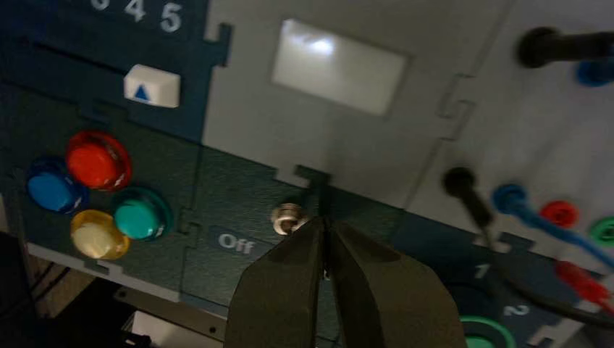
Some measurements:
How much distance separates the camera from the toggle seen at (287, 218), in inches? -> 5.8
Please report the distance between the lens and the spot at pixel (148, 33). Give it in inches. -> 5.0
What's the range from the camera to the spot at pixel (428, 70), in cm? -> 11.9
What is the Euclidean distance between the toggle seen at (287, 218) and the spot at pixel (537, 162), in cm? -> 11.1
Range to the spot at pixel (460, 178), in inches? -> 5.1
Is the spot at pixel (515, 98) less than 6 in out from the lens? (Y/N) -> Y
